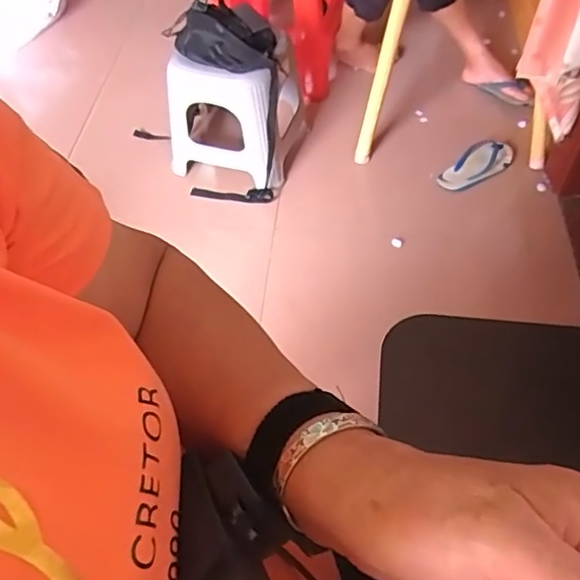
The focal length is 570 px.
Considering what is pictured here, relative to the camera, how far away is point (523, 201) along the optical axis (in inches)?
58.14

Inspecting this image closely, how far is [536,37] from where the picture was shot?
3.964ft

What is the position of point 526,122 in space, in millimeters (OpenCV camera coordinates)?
(672, -477, 1628)

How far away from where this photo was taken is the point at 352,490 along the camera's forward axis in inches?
8.17

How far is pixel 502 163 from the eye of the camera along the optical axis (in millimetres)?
1541

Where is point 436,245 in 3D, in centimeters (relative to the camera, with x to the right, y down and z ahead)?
(35.9, -10.9, 139.8)

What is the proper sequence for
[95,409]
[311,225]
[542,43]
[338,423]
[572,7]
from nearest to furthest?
[95,409], [338,423], [572,7], [542,43], [311,225]

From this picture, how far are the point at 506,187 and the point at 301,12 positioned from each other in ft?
2.53

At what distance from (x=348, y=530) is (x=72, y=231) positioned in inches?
6.63

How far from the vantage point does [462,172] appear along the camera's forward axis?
1517 millimetres

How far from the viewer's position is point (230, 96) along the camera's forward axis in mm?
1331

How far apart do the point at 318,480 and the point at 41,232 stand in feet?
0.49

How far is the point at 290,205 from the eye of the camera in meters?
1.50

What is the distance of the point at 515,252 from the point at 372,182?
411 millimetres

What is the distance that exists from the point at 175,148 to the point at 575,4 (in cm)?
95.4

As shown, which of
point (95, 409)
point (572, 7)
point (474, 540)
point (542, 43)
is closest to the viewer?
point (474, 540)

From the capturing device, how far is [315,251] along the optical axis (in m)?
1.43

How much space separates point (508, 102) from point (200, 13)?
944 mm

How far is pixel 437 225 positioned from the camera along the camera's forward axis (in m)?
1.44

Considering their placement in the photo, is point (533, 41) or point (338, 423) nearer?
point (338, 423)

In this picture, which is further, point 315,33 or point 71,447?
point 315,33

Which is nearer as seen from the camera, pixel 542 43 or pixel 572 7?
pixel 572 7

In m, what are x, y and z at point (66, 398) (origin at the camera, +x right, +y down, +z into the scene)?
(-0.077, 0.037, 0.197)
